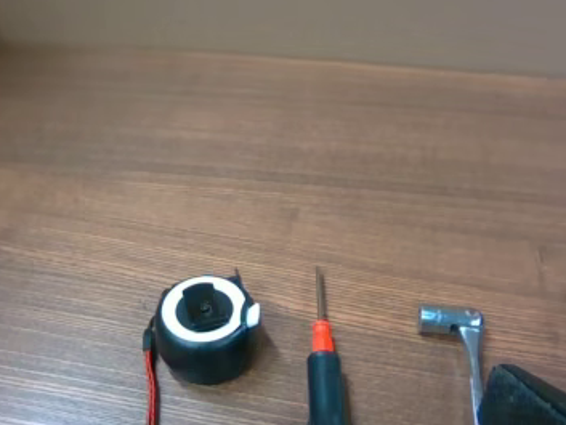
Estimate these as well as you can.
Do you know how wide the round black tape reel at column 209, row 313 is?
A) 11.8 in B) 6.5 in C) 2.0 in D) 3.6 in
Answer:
C)
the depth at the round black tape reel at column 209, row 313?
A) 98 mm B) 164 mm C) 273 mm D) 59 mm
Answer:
C)
